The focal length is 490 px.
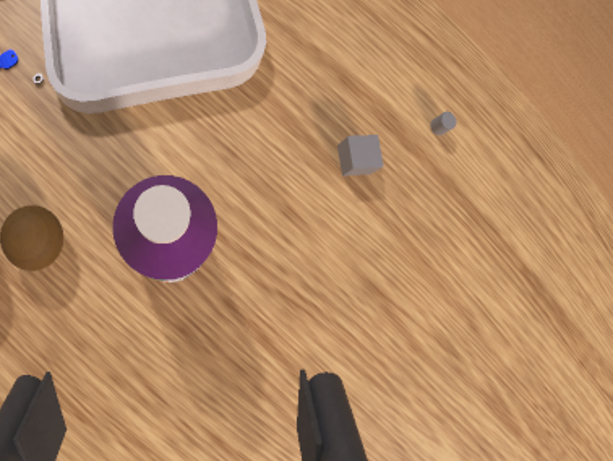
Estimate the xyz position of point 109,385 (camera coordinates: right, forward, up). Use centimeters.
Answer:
(-17.4, 39.3, -13.9)

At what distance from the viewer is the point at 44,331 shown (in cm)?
38.3

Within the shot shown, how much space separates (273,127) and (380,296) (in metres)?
0.193

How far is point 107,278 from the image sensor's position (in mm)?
405

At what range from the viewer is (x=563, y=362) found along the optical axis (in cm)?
52.4

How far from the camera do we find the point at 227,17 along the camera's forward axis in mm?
461

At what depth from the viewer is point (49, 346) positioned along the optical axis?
0.383 meters

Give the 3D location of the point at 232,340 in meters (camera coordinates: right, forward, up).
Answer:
(-0.066, 0.427, -0.099)

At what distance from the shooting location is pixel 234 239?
0.439 meters

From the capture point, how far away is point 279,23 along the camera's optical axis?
1.568 ft

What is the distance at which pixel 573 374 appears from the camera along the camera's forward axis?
20.76 inches

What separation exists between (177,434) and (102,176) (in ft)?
0.811

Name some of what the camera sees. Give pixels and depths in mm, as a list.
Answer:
- ball (31, 237): 340 mm
- bottle (164, 226): 245 mm
- key (4, 64): 395 mm
- cube (360, 155): 447 mm
- cylinder (443, 124): 483 mm

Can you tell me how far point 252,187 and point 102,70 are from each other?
186mm
